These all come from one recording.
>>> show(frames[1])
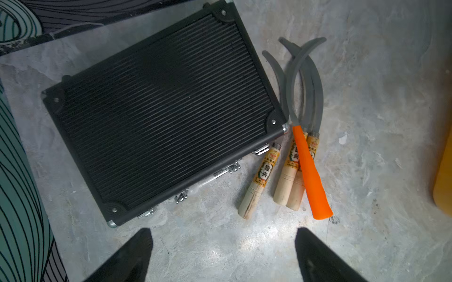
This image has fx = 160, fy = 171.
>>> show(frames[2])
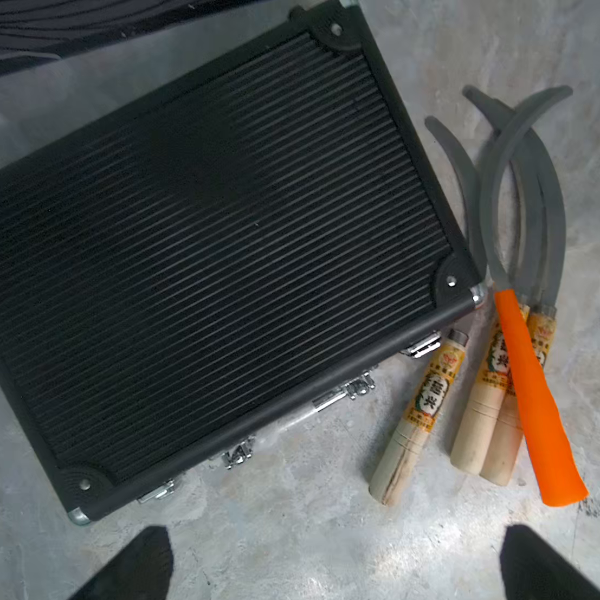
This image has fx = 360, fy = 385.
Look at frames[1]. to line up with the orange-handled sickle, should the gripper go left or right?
right
